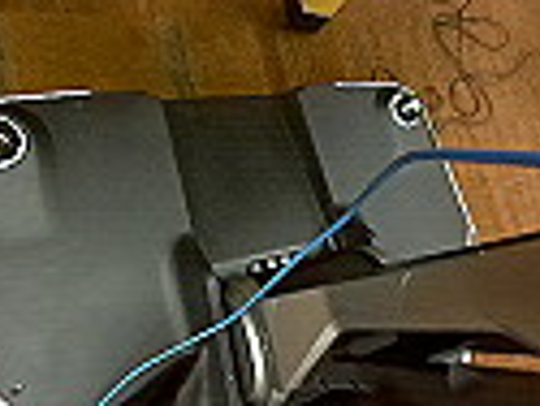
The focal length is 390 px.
Q: Point <84, 269> — depth (inches)?
A: I'd estimate 15.0 inches.
Q: What's the z-distance of point <6, 123> from the camera (inches)?
A: Around 15.0 inches.
Q: Work out how far point <442, 71> is from the camera's viewpoint. Report lengths in inches.
A: 44.2 inches from the camera.
Q: How far does point <15, 49> lie from the point of view of this shot (inches)?
A: Depth: 26.3 inches.
Q: closest to cam between point <416, 28> and point <127, 213>?
A: That would be point <127, 213>.
Q: Estimate how far from the lens point <187, 19> is. Report lengths in inches.
A: It's roughly 32.1 inches from the lens.
Q: Estimate how far point <127, 213> lies from point <84, 269> in the physical scene. Report lengths in inches.
A: They're about 2.7 inches apart.
